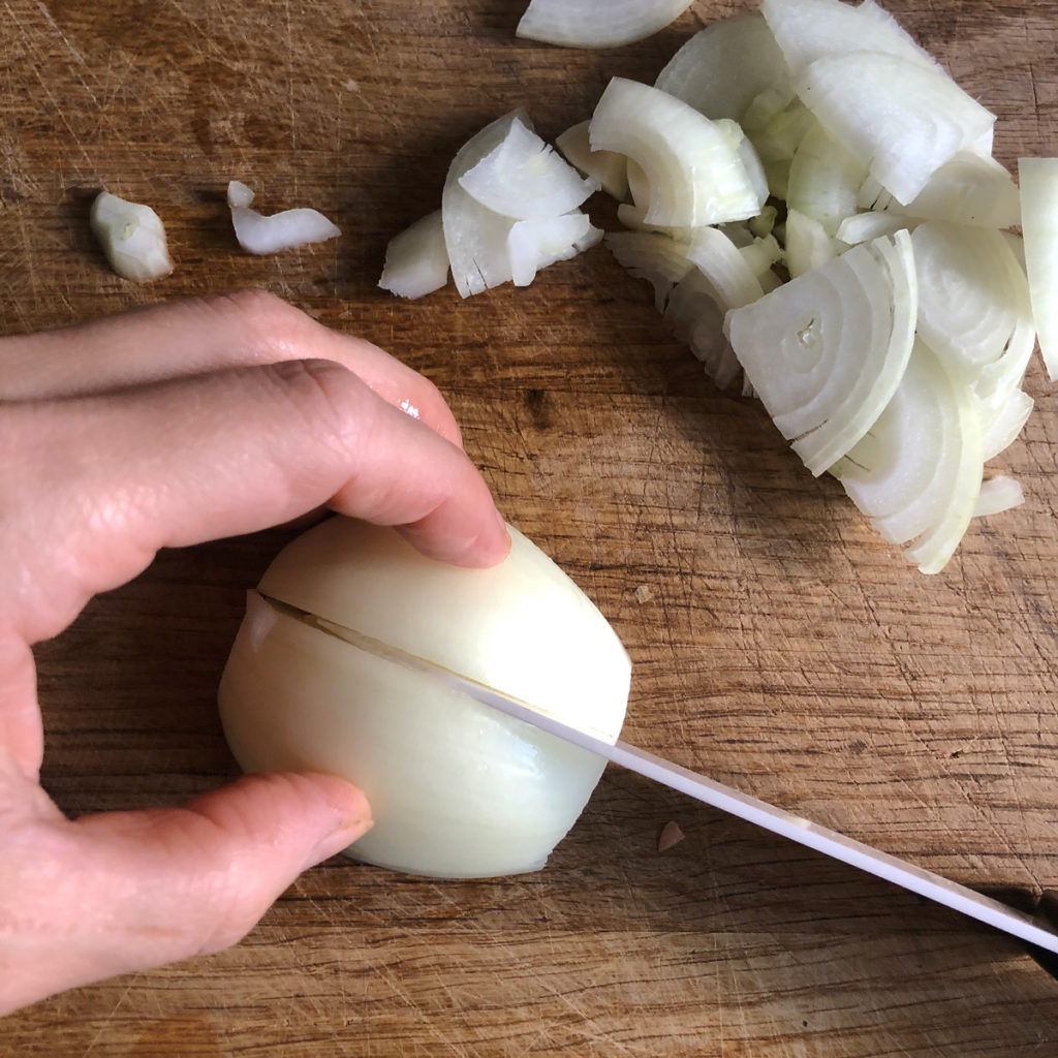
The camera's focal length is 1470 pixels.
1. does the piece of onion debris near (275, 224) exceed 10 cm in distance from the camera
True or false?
true
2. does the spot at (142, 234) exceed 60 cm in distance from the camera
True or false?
false
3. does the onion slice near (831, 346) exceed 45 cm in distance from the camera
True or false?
false
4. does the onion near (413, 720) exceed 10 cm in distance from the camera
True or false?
true
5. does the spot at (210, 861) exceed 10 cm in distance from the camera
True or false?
true
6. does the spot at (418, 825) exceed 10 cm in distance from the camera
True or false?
true
